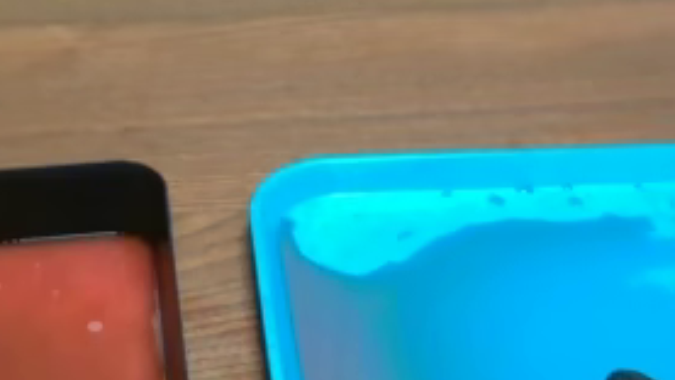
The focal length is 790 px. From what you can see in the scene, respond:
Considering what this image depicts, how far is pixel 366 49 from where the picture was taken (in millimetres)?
568

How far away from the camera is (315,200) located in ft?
1.322

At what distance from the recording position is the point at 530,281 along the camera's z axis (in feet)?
1.215

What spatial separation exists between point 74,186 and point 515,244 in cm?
20.7

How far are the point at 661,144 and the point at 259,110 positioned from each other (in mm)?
221

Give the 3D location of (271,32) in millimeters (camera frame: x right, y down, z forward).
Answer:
(-50, -117, 584)

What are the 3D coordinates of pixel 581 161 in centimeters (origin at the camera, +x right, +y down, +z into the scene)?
(12.4, -1.6, 43.7)

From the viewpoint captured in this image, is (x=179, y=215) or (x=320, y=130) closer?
(x=179, y=215)

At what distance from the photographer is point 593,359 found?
13.17 inches

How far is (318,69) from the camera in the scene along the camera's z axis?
21.18 inches

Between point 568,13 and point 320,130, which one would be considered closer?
point 320,130

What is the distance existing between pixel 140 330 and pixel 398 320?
0.107 meters

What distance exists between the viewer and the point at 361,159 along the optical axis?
1.358 ft

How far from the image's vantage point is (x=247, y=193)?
0.414 metres

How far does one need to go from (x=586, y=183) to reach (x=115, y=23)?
35.3 cm

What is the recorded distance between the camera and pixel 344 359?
1.054ft

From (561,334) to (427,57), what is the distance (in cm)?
26.5

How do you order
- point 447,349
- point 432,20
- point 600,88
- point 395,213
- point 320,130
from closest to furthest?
point 447,349 → point 395,213 → point 320,130 → point 600,88 → point 432,20

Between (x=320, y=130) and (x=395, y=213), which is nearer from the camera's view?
(x=395, y=213)

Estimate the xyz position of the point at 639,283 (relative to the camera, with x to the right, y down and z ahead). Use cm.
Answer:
(12.9, 4.0, 37.4)

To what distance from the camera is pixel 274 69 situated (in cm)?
53.5

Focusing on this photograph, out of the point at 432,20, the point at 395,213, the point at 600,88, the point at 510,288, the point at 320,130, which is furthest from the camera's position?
the point at 432,20

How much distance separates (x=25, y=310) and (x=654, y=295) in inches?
10.56
